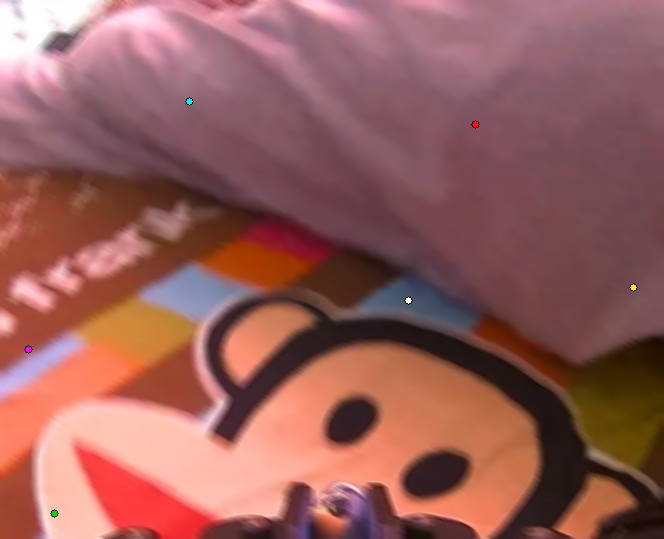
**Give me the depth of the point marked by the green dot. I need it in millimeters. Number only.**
266

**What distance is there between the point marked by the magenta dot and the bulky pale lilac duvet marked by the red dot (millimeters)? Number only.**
374

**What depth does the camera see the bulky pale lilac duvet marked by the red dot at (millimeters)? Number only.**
303

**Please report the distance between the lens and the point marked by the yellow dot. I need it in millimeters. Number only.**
281

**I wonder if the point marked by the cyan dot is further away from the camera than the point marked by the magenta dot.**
yes

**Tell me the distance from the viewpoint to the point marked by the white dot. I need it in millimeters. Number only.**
438

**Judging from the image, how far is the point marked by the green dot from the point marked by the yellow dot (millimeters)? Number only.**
376

